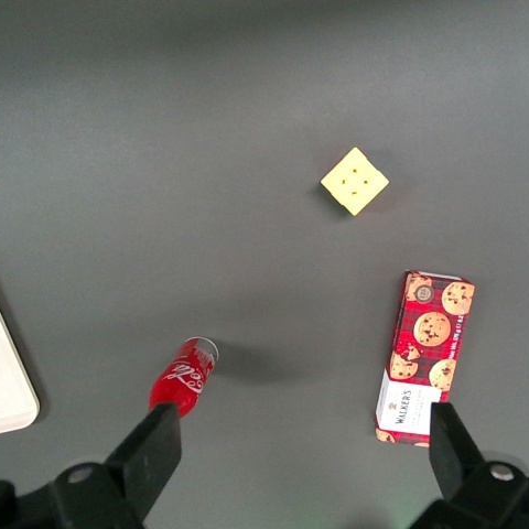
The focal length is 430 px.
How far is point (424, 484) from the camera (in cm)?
65.1
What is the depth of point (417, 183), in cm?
54.5
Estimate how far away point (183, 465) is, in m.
0.628
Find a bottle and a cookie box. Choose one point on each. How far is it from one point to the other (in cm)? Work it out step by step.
Bottle: at (181, 382), depth ≈ 47.4 cm
Cookie box: at (435, 302), depth ≈ 54.1 cm
Difference across the image ≈ 31.4 cm
Depth difference = 54.1 − 47.4 = 6.7 cm
Total distance = √(difference across the image² + depth difference²) = √(31.4² + 6.7²) = 32.1 cm
